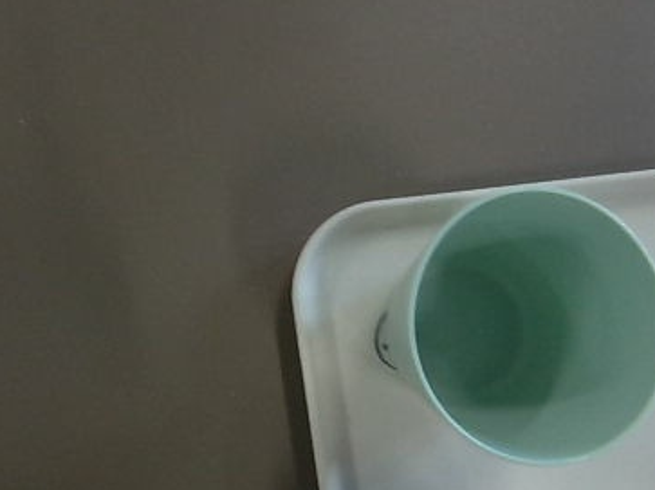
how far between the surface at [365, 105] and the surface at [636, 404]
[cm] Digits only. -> 14.8
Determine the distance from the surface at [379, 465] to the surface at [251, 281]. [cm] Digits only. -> 8.2
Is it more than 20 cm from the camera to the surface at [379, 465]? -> Yes
